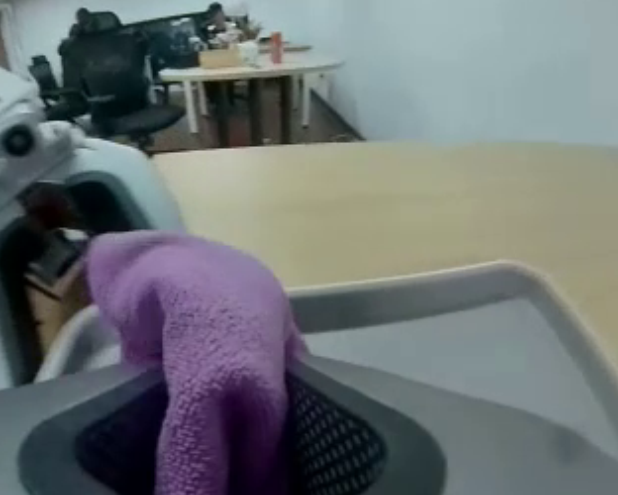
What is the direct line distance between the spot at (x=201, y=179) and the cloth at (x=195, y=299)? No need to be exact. around 10 inches
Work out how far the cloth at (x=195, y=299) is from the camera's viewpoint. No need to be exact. around 3 inches
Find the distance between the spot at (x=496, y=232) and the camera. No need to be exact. around 10 inches
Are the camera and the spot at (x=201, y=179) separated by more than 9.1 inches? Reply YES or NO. YES
